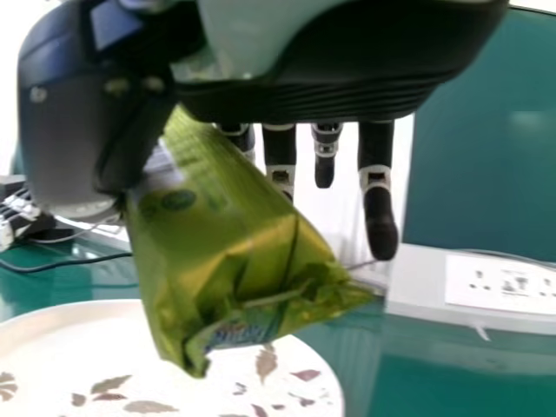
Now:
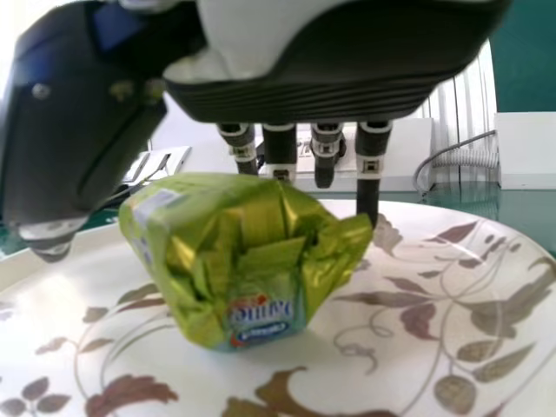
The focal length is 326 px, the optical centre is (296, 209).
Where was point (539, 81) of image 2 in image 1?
[428, 229]
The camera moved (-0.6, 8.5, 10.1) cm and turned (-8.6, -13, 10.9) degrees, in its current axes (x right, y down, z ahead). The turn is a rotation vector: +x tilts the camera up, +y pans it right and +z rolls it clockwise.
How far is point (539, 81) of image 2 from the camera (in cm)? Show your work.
Same point in image 1: (428, 229)
Lens distortion: too large to triangulate
Depth by eye: about 36.5 cm
